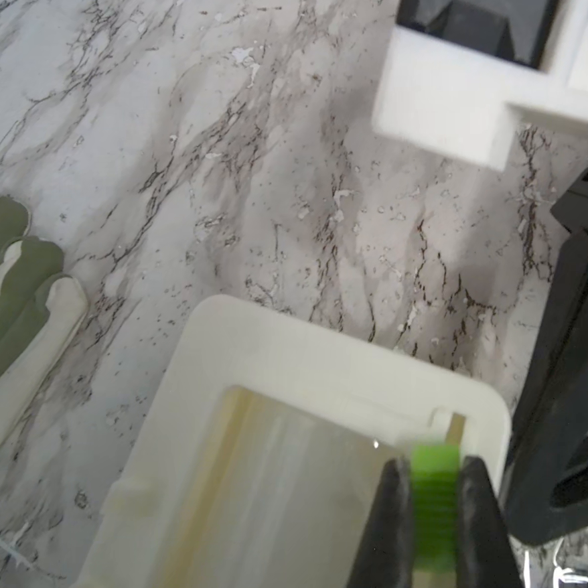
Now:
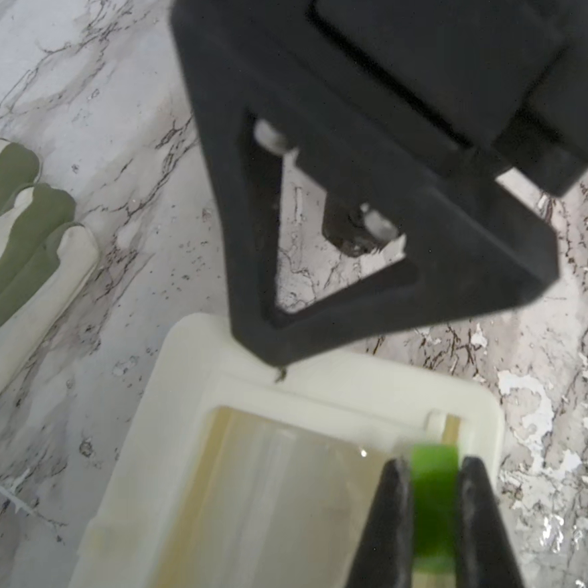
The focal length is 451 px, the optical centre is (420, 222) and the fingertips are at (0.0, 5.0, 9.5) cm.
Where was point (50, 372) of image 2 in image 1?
[45, 424]
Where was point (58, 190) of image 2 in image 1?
[46, 241]
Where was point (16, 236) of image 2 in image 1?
[7, 291]
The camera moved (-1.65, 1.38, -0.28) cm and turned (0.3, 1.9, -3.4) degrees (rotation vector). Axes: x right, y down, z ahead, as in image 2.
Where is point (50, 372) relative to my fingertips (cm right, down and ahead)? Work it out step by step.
Same point in image 1: (45, 424)
Lens distortion: small
Corrected for the turn = (45, 424) rotated by (-0.3, -1.9, 3.4) degrees = (6, 409)
Shift in x = 6 - 50 = -44 px
Pixels from centre = 6 - 420 = -414 px
Depth = (focal length × move right - pixels from centre × move ahead) / shift = (451 × (-1.65) - (-414) × (-0.28)) / (-44) = (-744.15 - 115.92) / (-44) = -860.07 / (-44) = 19.5 cm
Right of the camera ≈ -16.1 cm
Down from the camera ≈ 6.1 cm
Offset = (right, down, depth) - fingertips = (-16.1, 6.1, 19.5) - (0.0, 5.0, 9.5) = (-16.1, 1.1, 10.0) cm
Is that point where the fingertips would close? no
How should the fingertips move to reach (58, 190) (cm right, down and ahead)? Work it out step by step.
Same point in image 1: (46, 241)
Lens distortion: small
Corrected for the turn = (46, 241) rotated by (-0.3, -1.9, 3.4) degrees = (19, 221)
Shift in x = 19 - 58 = -39 px
Pixels from centre = 19 - 420 = -401 px
Depth = (focal length × move right - pixels from centre × move ahead) / shift = (451 × (-1.65) - (-401) × (-0.28)) / (-39) = (-744.15 - 112.28) / (-39) = -856.43 / (-39) = 22.0 cm
Right of the camera = (x - centre x) × depth / focal length = (58 - 420) × 22.0 / 451 = -17.7 cm
Down from the camera = (y - centre y) × depth / focal length = (190 - 222) × 22.0 / 451 = -1.6 cm
Offset = (right, down, depth) - fingertips = (-17.7, -1.6, 22.0) - (0.0, 5.0, 9.5) = (-17.7, -6.6, 12.5) cm
Is that point where the fingertips would close? no
